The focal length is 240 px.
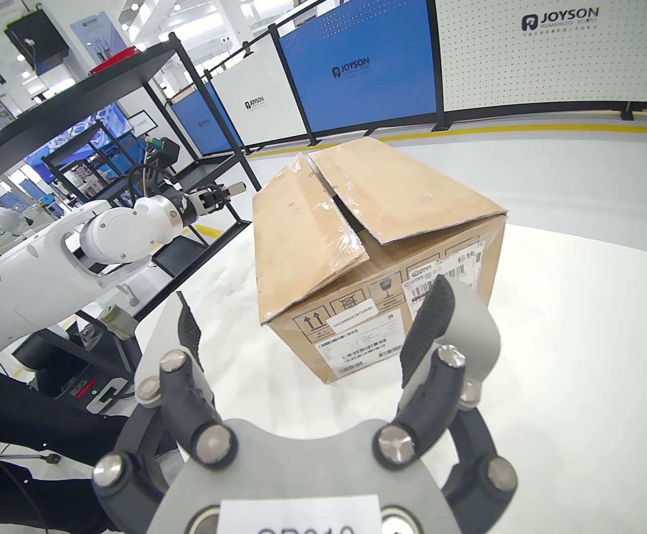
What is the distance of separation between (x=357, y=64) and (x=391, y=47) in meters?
0.339

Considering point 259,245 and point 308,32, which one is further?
point 308,32

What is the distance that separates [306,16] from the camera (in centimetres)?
201.3

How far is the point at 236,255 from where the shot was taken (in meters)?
0.654

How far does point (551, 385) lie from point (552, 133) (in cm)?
208.1

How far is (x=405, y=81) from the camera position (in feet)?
6.271

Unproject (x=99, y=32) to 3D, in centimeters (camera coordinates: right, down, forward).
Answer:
(-236.1, -274.3, 240.4)

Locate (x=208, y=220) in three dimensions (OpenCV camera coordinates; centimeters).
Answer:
(-102.9, -51.7, 243.5)

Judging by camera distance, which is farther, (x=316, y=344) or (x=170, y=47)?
(x=170, y=47)

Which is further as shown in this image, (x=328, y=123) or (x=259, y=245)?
(x=328, y=123)

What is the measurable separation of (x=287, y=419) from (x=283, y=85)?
3.147 metres

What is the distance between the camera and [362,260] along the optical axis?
0.209 meters

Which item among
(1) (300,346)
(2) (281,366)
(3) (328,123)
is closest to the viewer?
(1) (300,346)

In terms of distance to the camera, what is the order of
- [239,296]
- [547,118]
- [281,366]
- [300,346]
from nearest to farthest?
[300,346] < [281,366] < [239,296] < [547,118]

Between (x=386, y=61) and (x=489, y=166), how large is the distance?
1.260m

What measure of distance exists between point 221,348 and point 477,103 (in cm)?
243.6

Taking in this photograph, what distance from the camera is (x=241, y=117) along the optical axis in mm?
3167

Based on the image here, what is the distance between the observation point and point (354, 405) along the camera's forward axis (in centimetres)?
30.4

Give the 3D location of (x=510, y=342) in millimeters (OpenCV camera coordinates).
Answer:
(242, 82, 286)

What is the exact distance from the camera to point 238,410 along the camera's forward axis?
0.359 meters

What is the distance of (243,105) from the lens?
9.904 ft

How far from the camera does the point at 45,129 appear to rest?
0.540 meters

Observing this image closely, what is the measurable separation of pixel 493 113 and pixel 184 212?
237.7 centimetres
